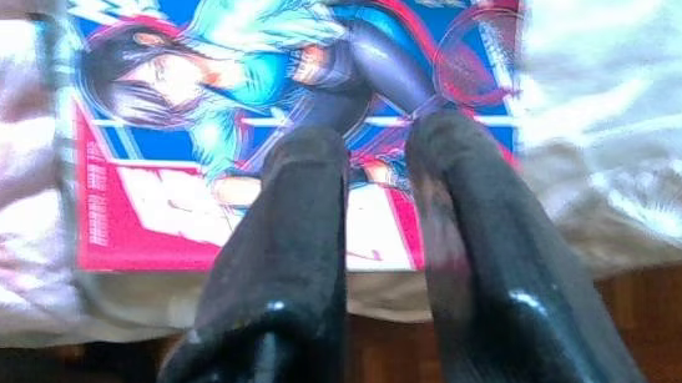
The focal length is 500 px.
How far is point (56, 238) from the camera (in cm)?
24.4
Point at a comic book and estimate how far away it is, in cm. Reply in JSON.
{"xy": [208, 58], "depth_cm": 23.6}
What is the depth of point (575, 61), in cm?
24.9
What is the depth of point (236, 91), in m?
0.238
